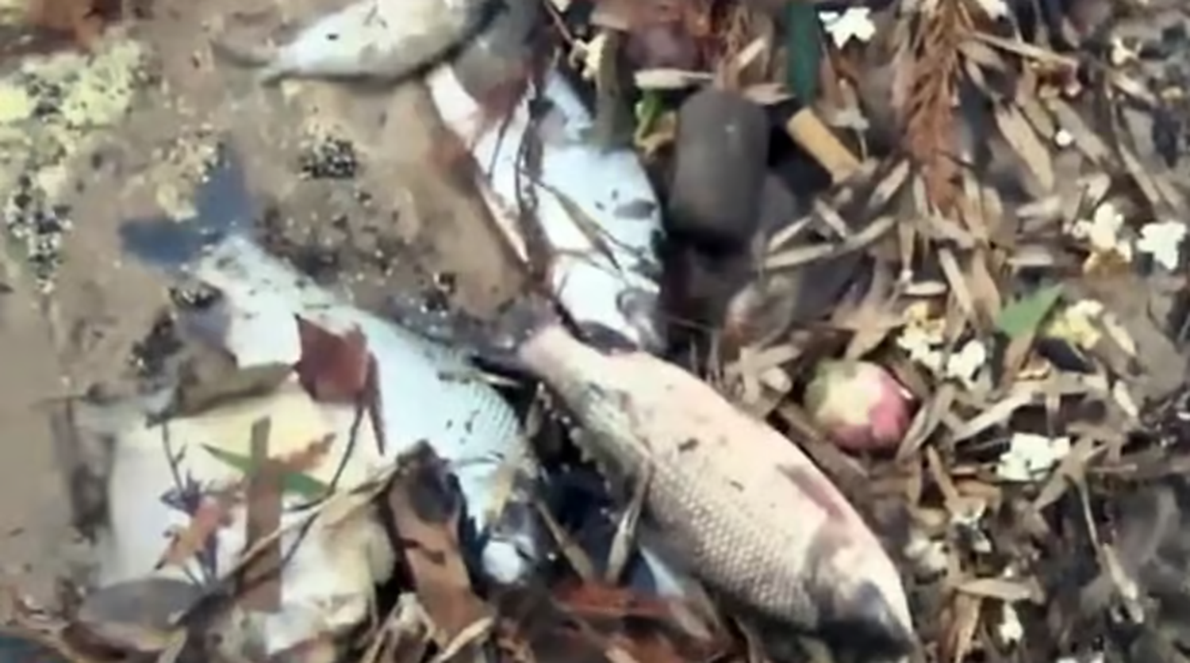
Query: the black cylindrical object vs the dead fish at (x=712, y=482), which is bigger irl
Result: the dead fish
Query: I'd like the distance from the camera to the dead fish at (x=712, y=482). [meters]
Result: approximately 1.8 m
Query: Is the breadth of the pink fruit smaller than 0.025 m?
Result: no
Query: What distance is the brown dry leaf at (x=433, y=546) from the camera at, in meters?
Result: approximately 1.8 m
